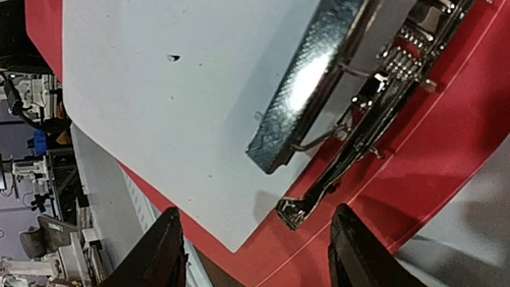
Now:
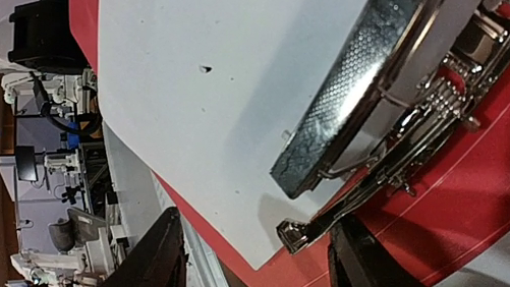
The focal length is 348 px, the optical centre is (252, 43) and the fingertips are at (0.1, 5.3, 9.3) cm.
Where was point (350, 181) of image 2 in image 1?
[321, 151]
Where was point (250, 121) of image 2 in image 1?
[221, 105]
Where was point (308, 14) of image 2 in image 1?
[274, 0]
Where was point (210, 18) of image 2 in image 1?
[177, 9]
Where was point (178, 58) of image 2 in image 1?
[145, 49]
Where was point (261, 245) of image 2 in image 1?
[238, 227]
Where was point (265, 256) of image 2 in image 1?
[243, 237]
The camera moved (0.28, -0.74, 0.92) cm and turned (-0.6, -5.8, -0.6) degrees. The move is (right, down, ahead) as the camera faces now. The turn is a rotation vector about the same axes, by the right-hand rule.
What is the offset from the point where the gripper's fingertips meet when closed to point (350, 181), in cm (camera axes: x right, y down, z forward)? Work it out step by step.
Same point in image 1: (321, 151)
Lens distortion: too large to triangulate
Estimated depth ≈ 8.9 cm
Right of the camera ≈ 2.7 cm
Down from the camera ≈ 3.9 cm
From the fingertips = (right, down, depth) - fingertips = (2.7, 3.9, 8.9) - (0.1, 5.3, 9.3) = (2.6, -1.4, -0.4) cm
Between the fingers? maybe
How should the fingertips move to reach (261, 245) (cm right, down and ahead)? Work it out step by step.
Same point in image 1: (238, 227)
Lens distortion: too large to triangulate
Estimated depth ≈ 12.6 cm
Right of the camera ≈ 0.4 cm
Down from the camera ≈ 8.3 cm
From the fingertips = (right, down, depth) - fingertips = (0.4, 8.3, 12.6) - (0.1, 5.3, 9.3) = (0.3, 3.0, 3.3) cm
Between the fingers? no
